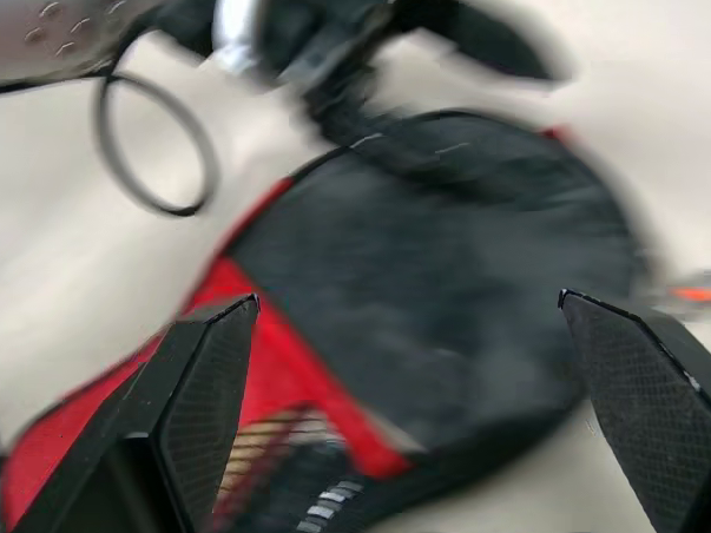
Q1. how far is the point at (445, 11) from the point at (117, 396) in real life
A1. They're about 191 mm apart.

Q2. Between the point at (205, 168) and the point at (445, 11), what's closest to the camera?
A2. The point at (445, 11) is closer.

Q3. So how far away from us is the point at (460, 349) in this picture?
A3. It's roughly 186 mm from the lens.

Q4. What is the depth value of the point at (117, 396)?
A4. I'd estimate 65 mm.

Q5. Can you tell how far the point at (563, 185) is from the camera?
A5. 207 mm, roughly.

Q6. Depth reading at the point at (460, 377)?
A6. The camera is 180 mm from the point at (460, 377).

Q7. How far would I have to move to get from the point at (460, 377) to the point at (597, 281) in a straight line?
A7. Roughly 68 mm in a straight line.

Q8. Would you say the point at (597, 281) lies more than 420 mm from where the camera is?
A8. No

